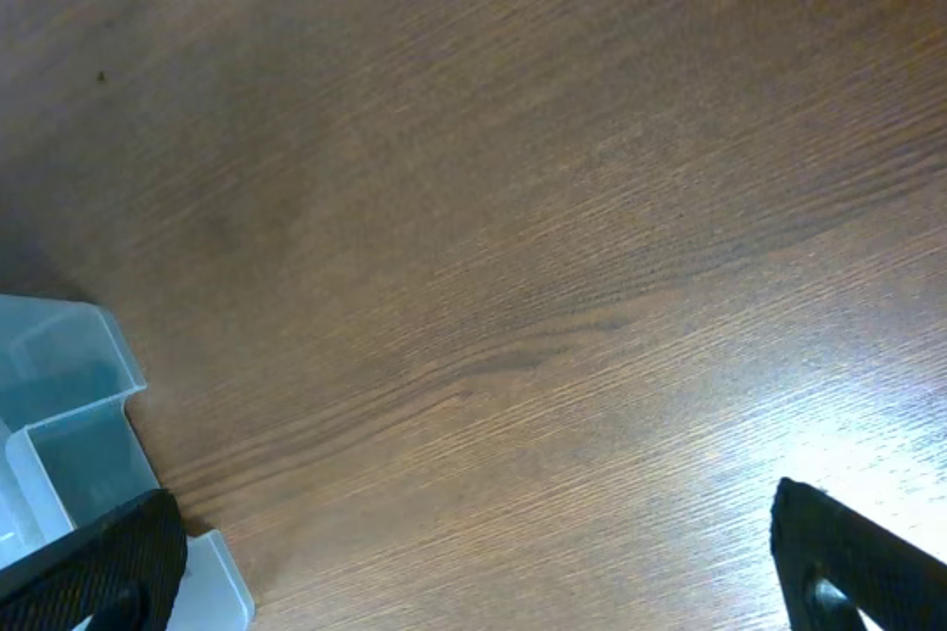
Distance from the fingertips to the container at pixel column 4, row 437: 25.7cm.
